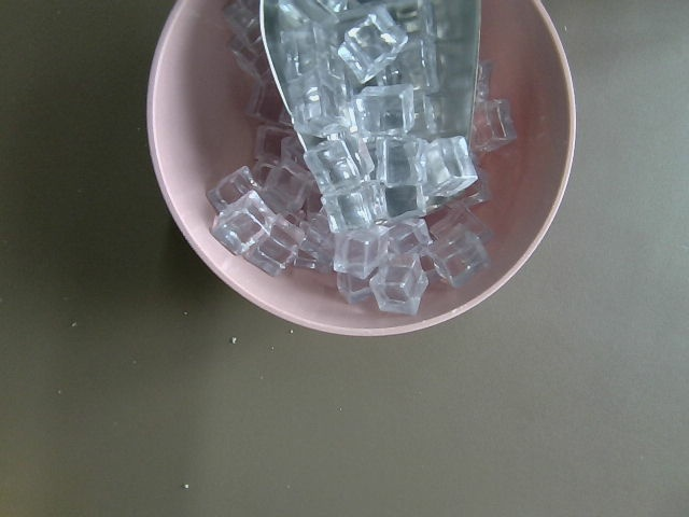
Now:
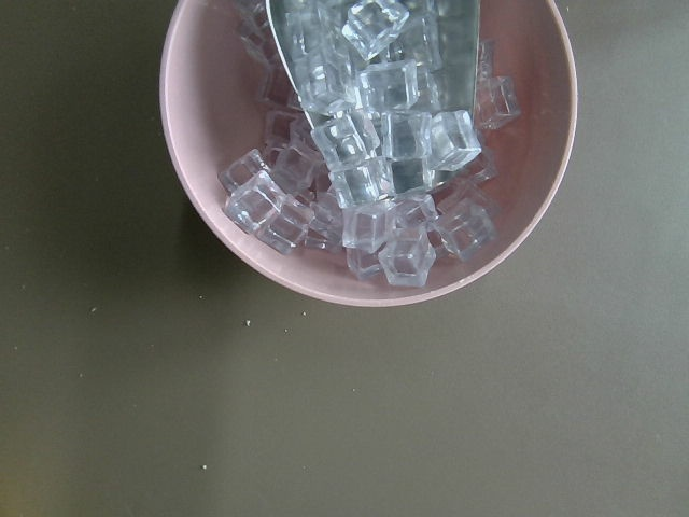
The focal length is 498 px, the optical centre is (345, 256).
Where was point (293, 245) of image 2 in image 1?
[282, 266]
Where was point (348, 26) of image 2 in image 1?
[344, 47]
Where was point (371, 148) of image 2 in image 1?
[365, 172]
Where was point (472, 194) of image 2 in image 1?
[465, 219]
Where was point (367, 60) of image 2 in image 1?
[363, 82]
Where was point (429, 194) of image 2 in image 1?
[422, 219]
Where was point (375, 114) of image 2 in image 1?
[370, 138]
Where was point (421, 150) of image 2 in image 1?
[416, 175]
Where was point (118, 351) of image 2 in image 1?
[99, 368]
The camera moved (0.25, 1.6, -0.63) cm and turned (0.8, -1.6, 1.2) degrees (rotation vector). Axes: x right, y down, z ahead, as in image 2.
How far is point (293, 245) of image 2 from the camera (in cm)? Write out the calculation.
Match in image 1: (282, 266)
Lens distortion: small
With the camera's turn undone = (282, 266) rotated by (-0.8, 1.6, -1.2) degrees = (296, 274)
Shift in y = 274 − 245 = 29 px
Pixels from centre = 274 − 256 = 18 px
Depth = (focal length × move down − pixels from centre × move ahead) ÷ shift = (498 × 1.6 − 18 × (-0.63)) ÷ 29 = (796.8 − (-11.34)) ÷ 29 = 808.14 ÷ 29 = 27.9 cm
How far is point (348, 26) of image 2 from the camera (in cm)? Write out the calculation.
Match in image 1: (344, 47)
Lens distortion: small
With the camera's turn undone = (344, 47) rotated by (-0.8, 1.6, -1.2) degrees = (354, 55)
Shift in y = 55 − 26 = 29 px
Pixels from centre = 55 − 256 = -201 px
Depth = (focal length × move down − pixels from centre × move ahead) ÷ shift = (498 × 1.6 − (-201) × (-0.63)) ÷ 29 = (796.8 − 126.63) ÷ 29 = 670.17 ÷ 29 = 23.1 cm
